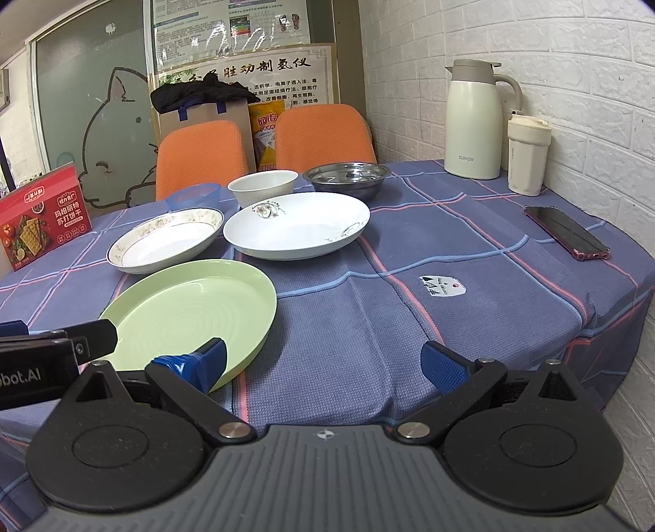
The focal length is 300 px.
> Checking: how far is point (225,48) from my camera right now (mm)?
Somewhere near 1147 mm.
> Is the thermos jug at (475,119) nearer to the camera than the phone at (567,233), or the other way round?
The phone, I think.
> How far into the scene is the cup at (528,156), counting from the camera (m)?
Depth: 0.434 m.
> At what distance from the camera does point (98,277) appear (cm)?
Somewhere near 34.2 cm.
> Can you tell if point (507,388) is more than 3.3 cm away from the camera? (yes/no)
yes
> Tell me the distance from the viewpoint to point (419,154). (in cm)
About 100.2 cm from the camera.
